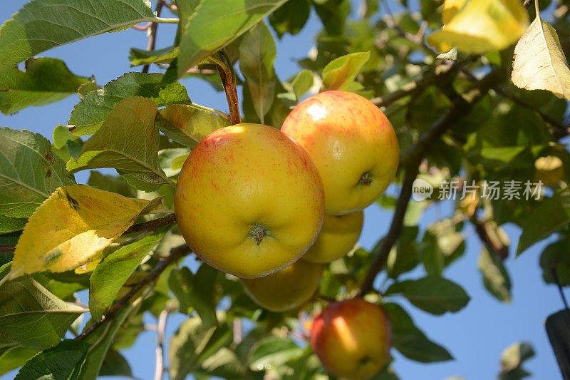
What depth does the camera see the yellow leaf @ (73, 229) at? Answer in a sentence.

The yellow leaf @ (73, 229) sits about 40.4 cm away.

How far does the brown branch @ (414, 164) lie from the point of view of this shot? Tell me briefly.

Depth: 71.0 cm.

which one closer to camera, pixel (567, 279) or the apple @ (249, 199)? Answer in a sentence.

The nearer one is the apple @ (249, 199).

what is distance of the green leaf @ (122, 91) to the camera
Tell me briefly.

Somewhere near 43.4 cm.

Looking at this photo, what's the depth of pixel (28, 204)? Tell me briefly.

Maybe 44.6 cm.

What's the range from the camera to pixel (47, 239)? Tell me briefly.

39.0 cm, roughly.

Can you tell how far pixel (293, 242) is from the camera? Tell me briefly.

Around 42.1 cm.

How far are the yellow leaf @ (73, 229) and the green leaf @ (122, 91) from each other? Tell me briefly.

Roughly 7.7 cm in a straight line.

